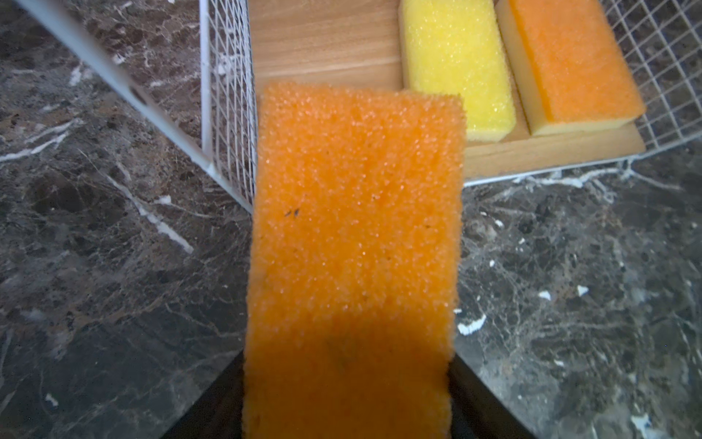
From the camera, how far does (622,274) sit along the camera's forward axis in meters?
0.180

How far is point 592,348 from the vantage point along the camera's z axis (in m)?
0.167

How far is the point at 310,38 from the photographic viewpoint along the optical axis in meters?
0.201

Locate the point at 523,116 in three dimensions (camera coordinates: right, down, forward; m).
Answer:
(0.140, -0.069, 0.191)

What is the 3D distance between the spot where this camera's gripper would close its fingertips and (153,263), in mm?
150

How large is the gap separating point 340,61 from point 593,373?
0.898 ft

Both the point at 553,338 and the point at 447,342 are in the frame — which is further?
the point at 553,338

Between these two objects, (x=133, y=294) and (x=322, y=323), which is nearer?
(x=322, y=323)

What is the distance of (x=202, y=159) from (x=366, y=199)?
0.066 metres

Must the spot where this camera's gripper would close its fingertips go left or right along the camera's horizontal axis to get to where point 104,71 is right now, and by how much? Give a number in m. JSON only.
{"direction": "left", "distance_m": 0.051}

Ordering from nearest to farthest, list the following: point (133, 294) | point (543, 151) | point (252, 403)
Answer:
point (252, 403) → point (133, 294) → point (543, 151)

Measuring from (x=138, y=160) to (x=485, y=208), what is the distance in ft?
0.867

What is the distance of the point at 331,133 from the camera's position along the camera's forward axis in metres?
0.070

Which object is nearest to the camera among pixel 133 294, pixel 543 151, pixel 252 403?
pixel 252 403

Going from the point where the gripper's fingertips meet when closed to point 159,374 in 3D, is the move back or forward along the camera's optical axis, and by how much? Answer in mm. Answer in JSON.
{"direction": "forward", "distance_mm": 59}

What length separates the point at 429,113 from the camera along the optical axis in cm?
7.3

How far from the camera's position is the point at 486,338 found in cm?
16.6

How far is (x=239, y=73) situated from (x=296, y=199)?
7.24 inches

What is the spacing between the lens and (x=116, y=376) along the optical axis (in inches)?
5.99

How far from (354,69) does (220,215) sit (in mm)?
147

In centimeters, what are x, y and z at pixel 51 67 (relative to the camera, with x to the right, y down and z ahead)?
(-23.8, -11.0, 20.0)

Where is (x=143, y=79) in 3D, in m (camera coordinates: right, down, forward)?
(-0.163, -0.101, 0.201)

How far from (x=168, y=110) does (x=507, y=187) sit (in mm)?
273

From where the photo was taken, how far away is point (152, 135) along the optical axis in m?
0.190

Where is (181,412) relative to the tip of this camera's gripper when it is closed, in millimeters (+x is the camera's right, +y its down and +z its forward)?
(-97, 62, 55)

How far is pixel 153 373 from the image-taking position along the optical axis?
0.153 metres

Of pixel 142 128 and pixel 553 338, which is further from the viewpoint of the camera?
pixel 142 128
